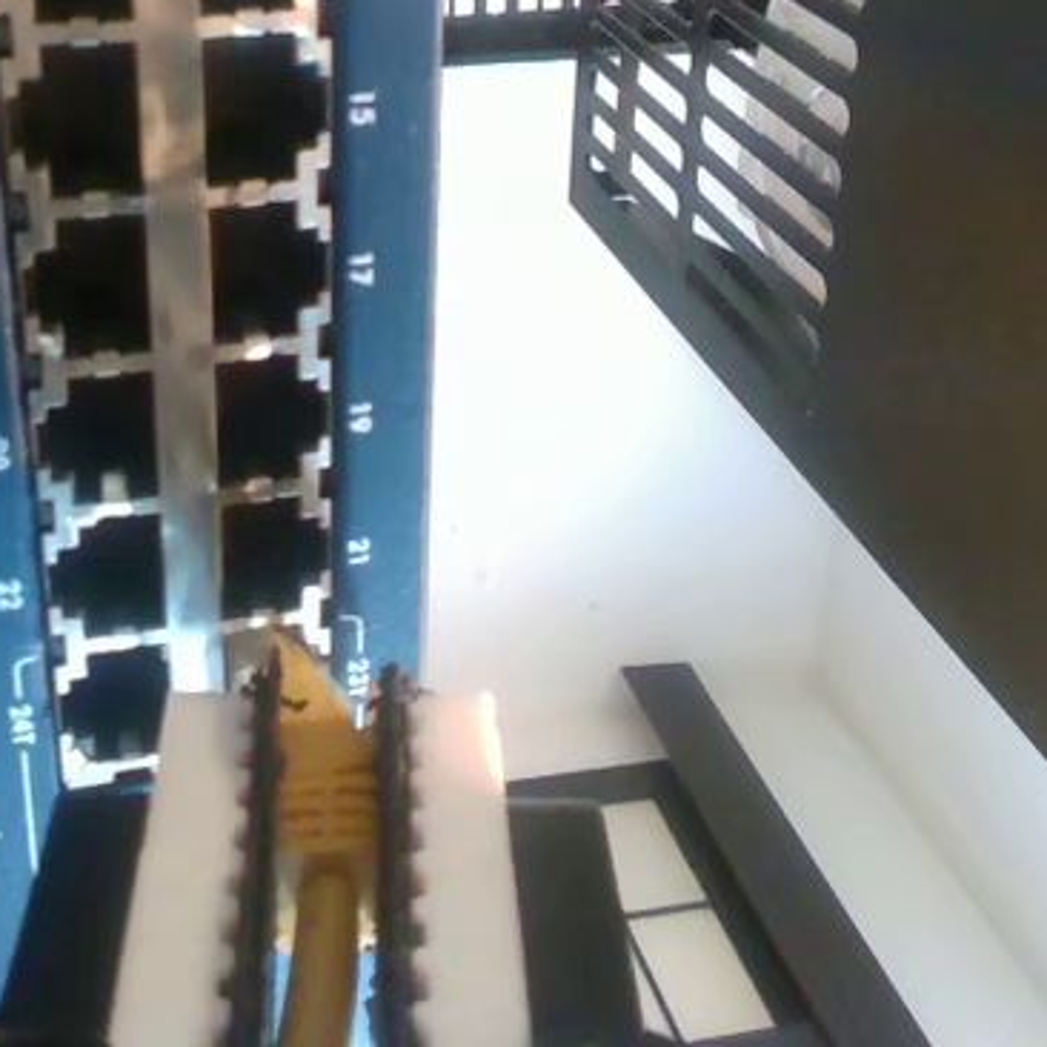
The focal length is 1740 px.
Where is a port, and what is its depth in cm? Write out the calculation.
Location: (87, 287)
Opposite edges: (87, 221), (87, 356)
Span in pixels = 356 − 221 = 135 px
Real span ≈ 1.1 cm
Depth = focal length × real span / span in pixels = 1740 × 1.1 / 135 = 14.2 cm
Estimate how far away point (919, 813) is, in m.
4.01
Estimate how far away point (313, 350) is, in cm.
14.9
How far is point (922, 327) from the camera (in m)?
0.38
